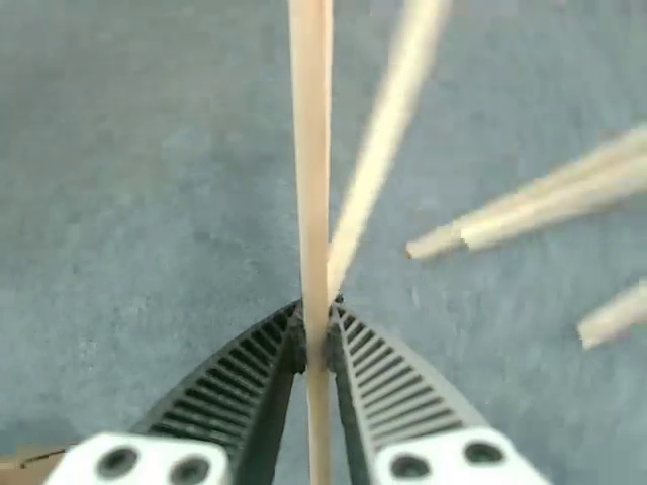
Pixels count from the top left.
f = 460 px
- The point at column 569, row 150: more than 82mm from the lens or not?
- yes
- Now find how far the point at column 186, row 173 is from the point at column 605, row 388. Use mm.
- Roughly 273mm in a straight line.
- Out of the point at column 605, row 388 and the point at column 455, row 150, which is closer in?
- That would be the point at column 605, row 388.
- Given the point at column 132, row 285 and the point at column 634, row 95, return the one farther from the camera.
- The point at column 132, row 285 lies farther out.
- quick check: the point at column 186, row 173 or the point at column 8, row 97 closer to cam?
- the point at column 186, row 173
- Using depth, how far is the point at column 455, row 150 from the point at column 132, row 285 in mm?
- 250mm
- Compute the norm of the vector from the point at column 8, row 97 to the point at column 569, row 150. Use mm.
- 485mm or so.
